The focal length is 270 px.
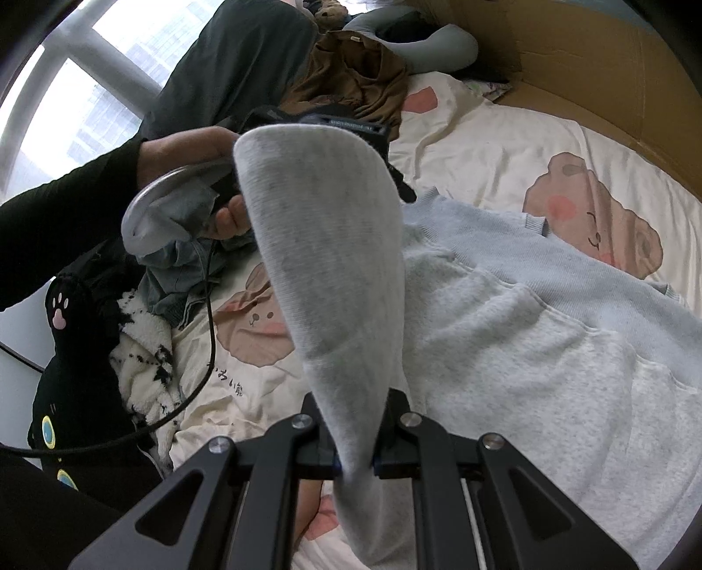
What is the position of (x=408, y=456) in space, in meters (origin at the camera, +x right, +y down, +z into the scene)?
(0.016, 0.047, 0.067)

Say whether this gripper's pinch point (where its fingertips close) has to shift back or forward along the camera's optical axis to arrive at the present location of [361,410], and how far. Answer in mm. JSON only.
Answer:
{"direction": "back", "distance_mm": 58}

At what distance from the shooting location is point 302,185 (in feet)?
0.190

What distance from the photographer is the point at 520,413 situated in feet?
0.529

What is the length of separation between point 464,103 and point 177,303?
2.171ft

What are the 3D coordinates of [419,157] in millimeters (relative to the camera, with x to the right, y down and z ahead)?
(94, -199, 346)

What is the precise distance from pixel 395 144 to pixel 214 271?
0.398 m

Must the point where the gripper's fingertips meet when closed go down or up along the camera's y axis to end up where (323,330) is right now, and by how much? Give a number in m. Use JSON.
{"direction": "up", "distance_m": 0.028}

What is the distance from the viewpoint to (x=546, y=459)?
13.2 cm

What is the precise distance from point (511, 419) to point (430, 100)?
1.524 ft

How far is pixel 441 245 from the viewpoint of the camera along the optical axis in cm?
26.6

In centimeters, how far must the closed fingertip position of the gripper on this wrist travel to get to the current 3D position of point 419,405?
10.8

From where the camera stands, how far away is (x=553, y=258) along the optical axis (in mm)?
195

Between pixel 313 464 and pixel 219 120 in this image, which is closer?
pixel 313 464

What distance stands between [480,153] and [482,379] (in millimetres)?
279

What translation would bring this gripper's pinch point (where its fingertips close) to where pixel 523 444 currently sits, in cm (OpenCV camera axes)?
(12.4, 7.3, 1.9)

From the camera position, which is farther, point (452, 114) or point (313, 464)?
point (452, 114)

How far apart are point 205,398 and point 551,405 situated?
434 millimetres

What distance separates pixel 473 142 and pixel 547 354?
0.963ft

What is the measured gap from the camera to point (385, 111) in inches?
15.01

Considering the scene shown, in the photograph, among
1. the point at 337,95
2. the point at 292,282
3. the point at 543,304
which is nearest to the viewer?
the point at 292,282

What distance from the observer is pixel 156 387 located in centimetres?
39.5

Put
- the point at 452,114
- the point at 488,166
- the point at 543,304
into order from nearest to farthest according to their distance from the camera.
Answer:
1. the point at 543,304
2. the point at 488,166
3. the point at 452,114

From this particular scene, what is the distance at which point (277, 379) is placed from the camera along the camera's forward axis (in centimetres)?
31.4

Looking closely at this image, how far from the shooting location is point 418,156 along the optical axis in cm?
34.6

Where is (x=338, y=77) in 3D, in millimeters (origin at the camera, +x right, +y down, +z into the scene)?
(-32, -460, 434)

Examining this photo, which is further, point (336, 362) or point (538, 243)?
point (538, 243)
